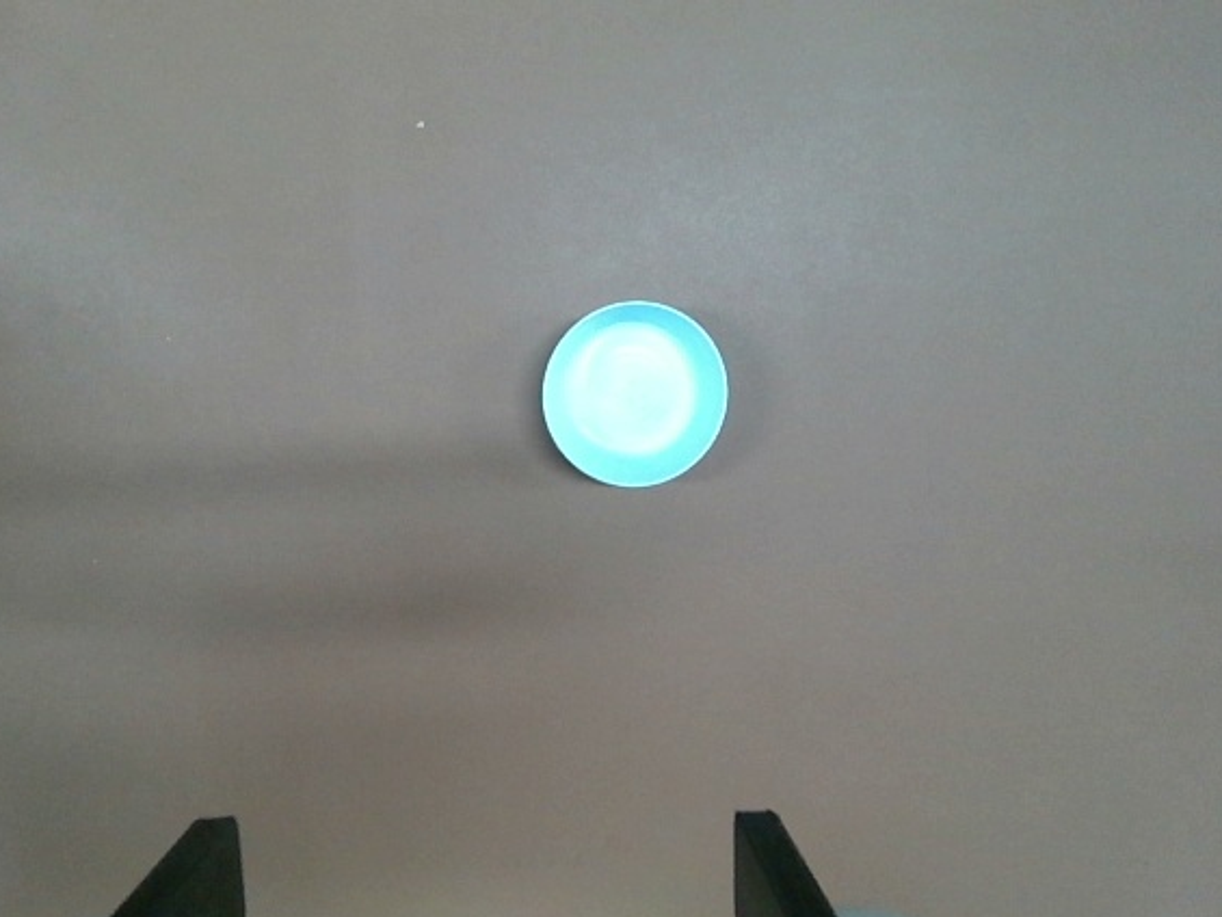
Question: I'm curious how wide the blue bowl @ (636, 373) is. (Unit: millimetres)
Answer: Close to 124mm.

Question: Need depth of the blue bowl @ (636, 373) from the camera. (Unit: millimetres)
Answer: Its depth is about 579mm.

